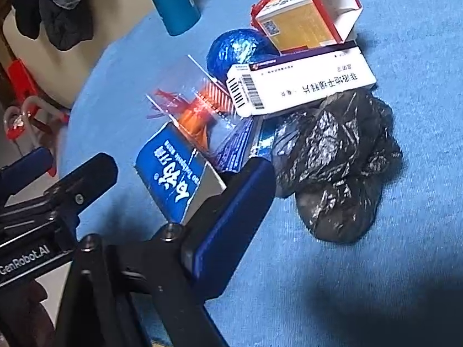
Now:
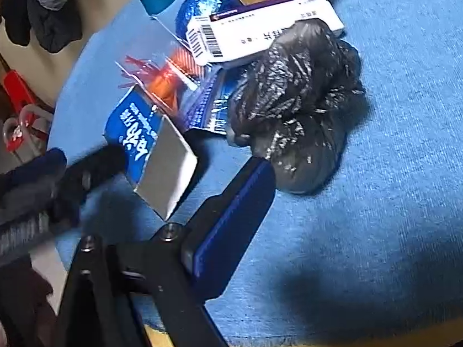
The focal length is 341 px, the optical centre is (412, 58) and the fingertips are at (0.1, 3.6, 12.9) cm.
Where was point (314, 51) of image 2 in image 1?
[361, 119]
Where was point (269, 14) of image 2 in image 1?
[307, 66]
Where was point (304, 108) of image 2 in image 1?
[352, 172]
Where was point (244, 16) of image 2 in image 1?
[283, 67]
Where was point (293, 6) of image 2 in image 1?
[330, 59]
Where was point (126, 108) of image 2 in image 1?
[160, 145]
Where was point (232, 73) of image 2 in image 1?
[269, 122]
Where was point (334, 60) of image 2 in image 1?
[377, 127]
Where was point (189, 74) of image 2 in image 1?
[219, 110]
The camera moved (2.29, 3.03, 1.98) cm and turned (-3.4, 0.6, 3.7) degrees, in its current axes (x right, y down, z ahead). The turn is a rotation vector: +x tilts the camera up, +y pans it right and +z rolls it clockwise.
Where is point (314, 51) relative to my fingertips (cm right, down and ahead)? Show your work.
Match in image 1: (361, 119)
Lens distortion: small
Without the rotation = (361, 119) rotated by (3.4, -0.6, -3.7) degrees = (361, 102)
Disparity in y = 102 - 51 = 51 px
Pixels from centre = 102 - 58 = 44 px
Depth = (focal length * move down - pixels from centre * move ahead) / disparity = (341 * 3.03 - 44 * 1.98) / 51 = (1033.23 - 87.12) / 51 = 946.11 / 51 = 18.6 cm
Right of the camera: about -5.5 cm
Down from the camera: about -0.4 cm
From the fingertips = (right, down, depth) - fingertips = (-5.5, -0.4, 18.6) - (0.1, 3.6, 12.9) = (-5.6, -4.0, 5.7) cm
Is that point where the fingertips would close? no
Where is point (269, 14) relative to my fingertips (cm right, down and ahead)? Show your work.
Match in image 1: (307, 66)
Lens distortion: too large to triangulate
Depth: about 24.3 cm
Right of the camera: about -11.0 cm
Down from the camera: about -3.4 cm
From the fingertips = (right, down, depth) - fingertips = (-11.0, -3.4, 24.3) - (0.1, 3.6, 12.9) = (-11.1, -7.0, 11.4) cm
Is that point where the fingertips would close? no
